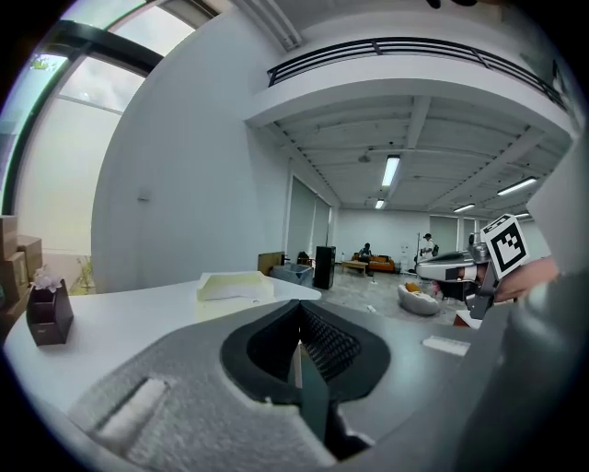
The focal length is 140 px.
How far into the scene is pixel 179,312, counting from the camera? Give it in m. No need to be exact. Number only.
0.4

Which sits in front relative to the camera, pixel 364,227 or pixel 402,187?
pixel 402,187

From pixel 324,289, how far is pixel 402,187? Give it in m. No need to be exact. Number only.
3.5

Length of the straight line joining pixel 321,240 and pixel 205,316? Give it in m. No need to be exact. Number only.
4.7

